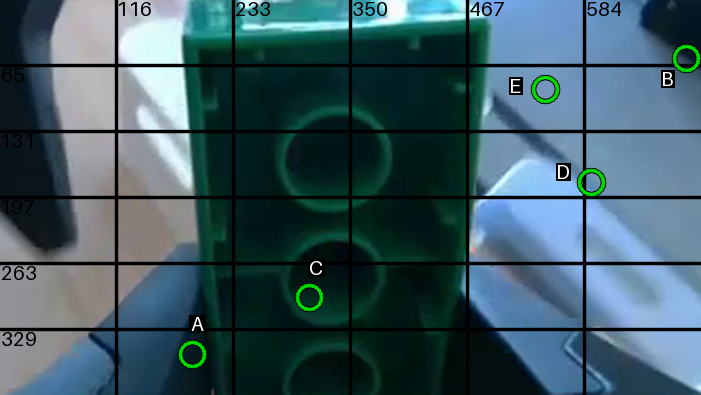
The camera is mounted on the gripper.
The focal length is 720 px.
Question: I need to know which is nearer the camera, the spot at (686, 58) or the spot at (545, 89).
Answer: The spot at (545, 89)

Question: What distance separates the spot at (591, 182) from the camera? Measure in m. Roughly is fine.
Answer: ~2.1 meters

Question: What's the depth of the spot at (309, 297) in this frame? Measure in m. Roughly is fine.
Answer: ~0.1 meters

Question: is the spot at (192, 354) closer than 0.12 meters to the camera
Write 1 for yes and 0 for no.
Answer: 1

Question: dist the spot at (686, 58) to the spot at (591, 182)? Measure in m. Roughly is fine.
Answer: ~1.0 meters

